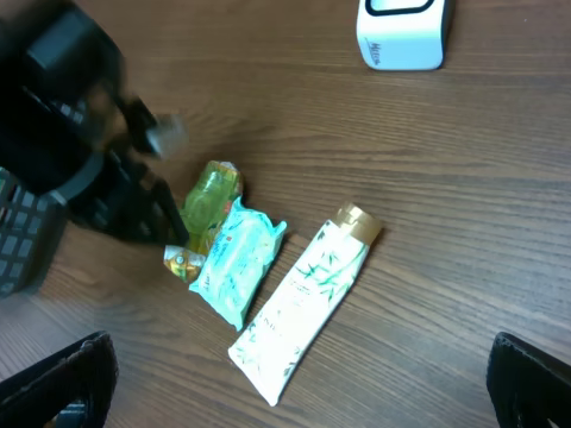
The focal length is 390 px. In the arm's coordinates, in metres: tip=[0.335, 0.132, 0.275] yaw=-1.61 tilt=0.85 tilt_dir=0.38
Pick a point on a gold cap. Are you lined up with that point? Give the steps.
Gold cap: at (359, 225)
Where the gripper would land, going straight down: (434, 348)
Error right in the picture ≈ -0.053 m
Error up in the picture ≈ 0.110 m
Picture right, in the arm's axes = (cos(yaw), sin(yaw)) = (cos(-1.61), sin(-1.61)) = (-0.039, -0.999)
Picture up, in the arm's axes = (-sin(yaw), cos(yaw)) = (0.999, -0.039)
Move = error right * picture right + error up * picture up = -0.053 * (-0.039, -0.999) + 0.110 * (0.999, -0.039) = (0.112, 0.049) m
Goal = tip + move = (0.335, 0.132) + (0.112, 0.049) = (0.447, 0.181) m
Distance to move = sqrt(0.112^2 + 0.049^2) = 0.122 m
Lined up (within 0.02 m)? 0.122 >= 0.02, so no
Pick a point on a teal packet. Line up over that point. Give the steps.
Teal packet: at (249, 239)
Where the gripper would land, going straight down: (434, 348)
Error right in the picture ≈ -0.185 m
Error up in the picture ≈ 0.113 m
Picture right, in the arm's axes = (cos(yaw), sin(yaw)) = (cos(-1.61), sin(-1.61)) = (-0.039, -0.999)
Picture up, in the arm's axes = (-sin(yaw), cos(yaw)) = (0.999, -0.039)
Move = error right * picture right + error up * picture up = -0.185 * (-0.039, -0.999) + 0.113 * (0.999, -0.039) = (0.120, 0.180) m
Goal = tip + move = (0.335, 0.132) + (0.120, 0.180) = (0.455, 0.312) m
Distance to move = sqrt(0.120^2 + 0.180^2) = 0.216 m
Lined up already (within 0.02 m)? 0.216 >= 0.02, so no
